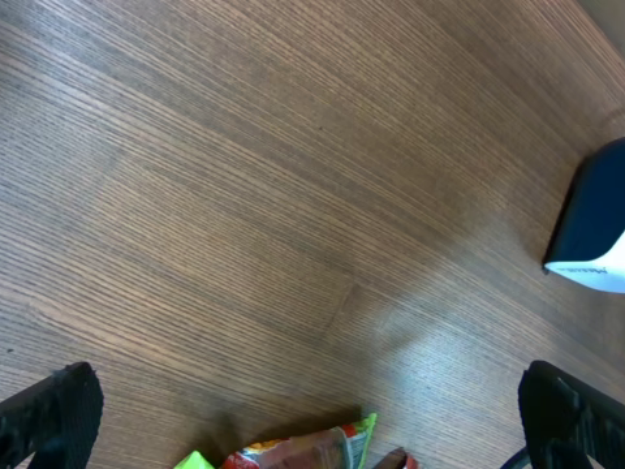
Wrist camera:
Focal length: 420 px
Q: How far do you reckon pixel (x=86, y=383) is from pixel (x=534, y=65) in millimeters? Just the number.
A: 361
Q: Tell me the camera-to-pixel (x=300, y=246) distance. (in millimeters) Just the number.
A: 270
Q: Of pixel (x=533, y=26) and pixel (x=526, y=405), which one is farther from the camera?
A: pixel (x=533, y=26)
